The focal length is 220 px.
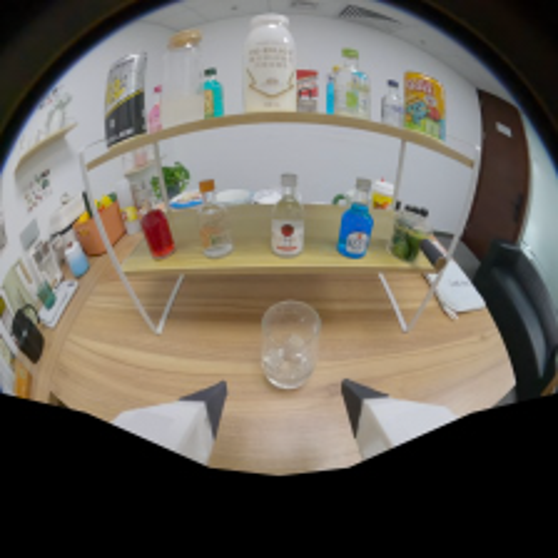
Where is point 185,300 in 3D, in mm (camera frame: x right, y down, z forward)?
(-198, 42, 430)

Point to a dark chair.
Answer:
(524, 312)

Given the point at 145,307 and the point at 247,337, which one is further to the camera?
the point at 145,307

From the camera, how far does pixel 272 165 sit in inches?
70.79

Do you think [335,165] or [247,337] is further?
[335,165]

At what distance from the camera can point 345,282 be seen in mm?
465

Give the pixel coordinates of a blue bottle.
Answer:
(357, 225)

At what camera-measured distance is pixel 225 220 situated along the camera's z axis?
24.5cm

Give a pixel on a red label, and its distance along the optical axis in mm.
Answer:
(287, 220), 231 mm

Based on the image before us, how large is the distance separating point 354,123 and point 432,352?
0.392 metres

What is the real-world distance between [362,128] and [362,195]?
8.5 centimetres

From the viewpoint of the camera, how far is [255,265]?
25.6 centimetres

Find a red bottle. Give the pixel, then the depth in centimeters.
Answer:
(158, 232), 24.6 centimeters

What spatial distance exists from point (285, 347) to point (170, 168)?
144.2cm

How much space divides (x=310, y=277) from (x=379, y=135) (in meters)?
1.916

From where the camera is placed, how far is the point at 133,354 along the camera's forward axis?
321 mm

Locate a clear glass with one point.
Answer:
(290, 345)

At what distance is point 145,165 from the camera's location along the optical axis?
1108 millimetres

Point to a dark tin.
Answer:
(125, 100)

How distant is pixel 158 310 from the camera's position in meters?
0.406

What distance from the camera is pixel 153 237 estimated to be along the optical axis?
246mm

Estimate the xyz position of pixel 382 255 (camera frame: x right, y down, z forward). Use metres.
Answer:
(0.140, -0.034, 0.271)
